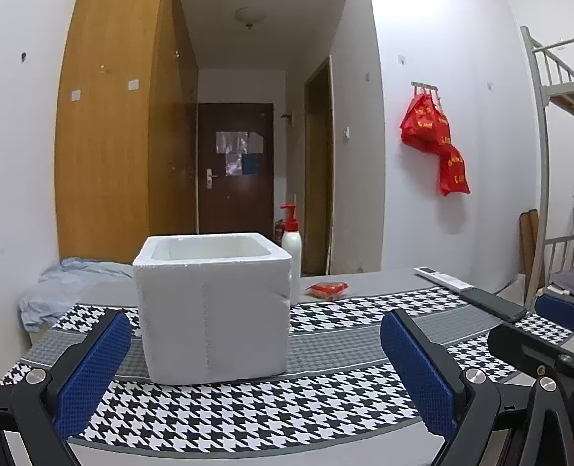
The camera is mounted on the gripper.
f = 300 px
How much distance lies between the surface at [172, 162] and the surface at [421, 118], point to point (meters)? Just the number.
1.764
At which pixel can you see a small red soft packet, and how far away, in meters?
[327, 289], 0.636 metres
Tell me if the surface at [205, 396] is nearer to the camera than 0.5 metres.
Yes.
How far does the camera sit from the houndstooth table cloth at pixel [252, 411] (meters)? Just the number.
0.295
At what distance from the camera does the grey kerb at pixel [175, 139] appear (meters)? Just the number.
No grey kerb visible.
